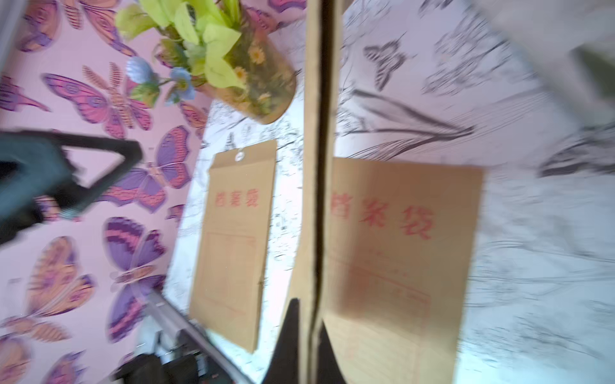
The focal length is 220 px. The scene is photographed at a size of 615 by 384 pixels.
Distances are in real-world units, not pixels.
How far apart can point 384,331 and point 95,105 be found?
0.74 m

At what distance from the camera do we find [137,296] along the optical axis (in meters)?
0.63

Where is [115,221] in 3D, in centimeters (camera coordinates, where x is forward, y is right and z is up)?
(57.2, -49.4, -8.2)

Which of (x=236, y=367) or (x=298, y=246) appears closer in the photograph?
(x=298, y=246)

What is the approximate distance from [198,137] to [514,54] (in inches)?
30.07

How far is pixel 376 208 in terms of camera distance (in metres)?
0.32

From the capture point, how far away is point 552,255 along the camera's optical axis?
214 mm

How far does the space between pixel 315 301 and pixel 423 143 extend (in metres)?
0.29

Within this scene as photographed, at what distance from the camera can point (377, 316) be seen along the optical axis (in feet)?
0.94

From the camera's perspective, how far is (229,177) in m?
0.54

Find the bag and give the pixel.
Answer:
(316, 133)

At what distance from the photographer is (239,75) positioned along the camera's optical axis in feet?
1.23

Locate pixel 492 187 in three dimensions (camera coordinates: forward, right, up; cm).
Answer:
(25.0, 22.1, 0.1)

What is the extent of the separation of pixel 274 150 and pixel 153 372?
1.424 ft

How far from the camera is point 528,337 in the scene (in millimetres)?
212

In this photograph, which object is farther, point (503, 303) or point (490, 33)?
point (490, 33)

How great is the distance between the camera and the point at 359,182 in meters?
0.34
